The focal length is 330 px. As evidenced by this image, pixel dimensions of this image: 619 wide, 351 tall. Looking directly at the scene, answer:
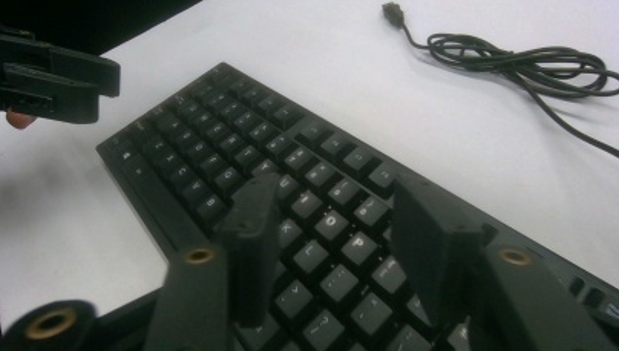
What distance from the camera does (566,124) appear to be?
19.6 centimetres

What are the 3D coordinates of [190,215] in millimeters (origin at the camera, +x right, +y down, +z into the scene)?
(-71, 24, 198)

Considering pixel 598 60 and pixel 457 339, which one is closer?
pixel 457 339

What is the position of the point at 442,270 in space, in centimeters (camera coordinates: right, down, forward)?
(2.8, 2.0, 7.2)

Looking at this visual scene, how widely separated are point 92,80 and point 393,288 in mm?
231

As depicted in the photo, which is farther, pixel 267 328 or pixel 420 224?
pixel 267 328

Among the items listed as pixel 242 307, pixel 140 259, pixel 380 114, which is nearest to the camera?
pixel 242 307

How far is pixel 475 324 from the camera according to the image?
0.224 feet

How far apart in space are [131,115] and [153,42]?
0.14 meters

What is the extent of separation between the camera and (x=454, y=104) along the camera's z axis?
0.779 ft

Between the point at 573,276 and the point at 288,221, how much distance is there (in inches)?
4.92

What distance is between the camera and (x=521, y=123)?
216 mm

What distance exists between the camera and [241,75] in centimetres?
27.5

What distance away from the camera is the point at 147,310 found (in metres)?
0.06

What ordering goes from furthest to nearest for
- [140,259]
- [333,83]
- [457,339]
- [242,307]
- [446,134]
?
[333,83] > [446,134] > [140,259] > [457,339] > [242,307]

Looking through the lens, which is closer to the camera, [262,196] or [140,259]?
[262,196]

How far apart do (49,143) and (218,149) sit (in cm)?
18.6

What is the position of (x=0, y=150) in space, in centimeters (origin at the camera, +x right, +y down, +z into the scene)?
(-28.3, -2.3, 30.1)

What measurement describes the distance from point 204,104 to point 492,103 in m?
0.21

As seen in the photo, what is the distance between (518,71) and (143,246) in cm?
28.0

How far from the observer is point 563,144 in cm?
20.0

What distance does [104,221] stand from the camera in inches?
8.90

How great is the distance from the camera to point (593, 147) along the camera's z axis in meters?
0.20
